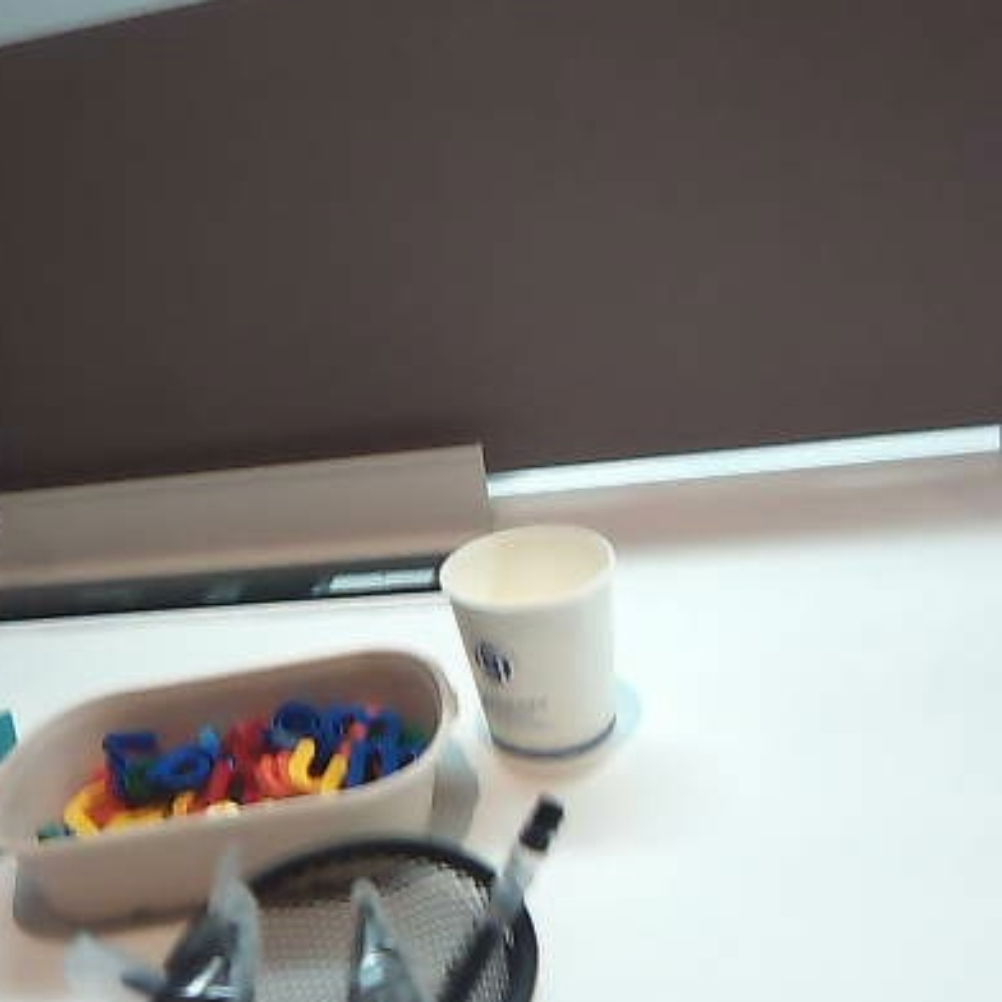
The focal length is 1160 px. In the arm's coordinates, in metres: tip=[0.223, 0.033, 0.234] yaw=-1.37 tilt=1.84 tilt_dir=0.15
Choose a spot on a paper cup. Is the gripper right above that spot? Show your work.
Paper cup: pixel (525, 609)
Going straight down, the gripper lands: below the picture
Gap right in the picture ≈ 0.026 m
Gap up in the picture ≈ 0.333 m
Picture right, in the arm's axes = (cos(yaw), sin(yaw)) = (cos(-1.37), sin(-1.37)) = (0.199, -0.980)
Picture up, in the arm's axes = (-sin(yaw), cos(yaw)) = (0.980, 0.199)
Move = gap right × picture right + gap up × picture up = 0.026 × (0.199, -0.980) + 0.333 × (0.980, 0.199) = (0.332, 0.041) m
New position = tip + move = (0.223, 0.033) + (0.332, 0.041) = (0.555, 0.074) m
Distance to move = √(0.332² + 0.041²) = 0.335 m
Lined up (within 0.02 m)? 0.335 ≥ 0.02, so no
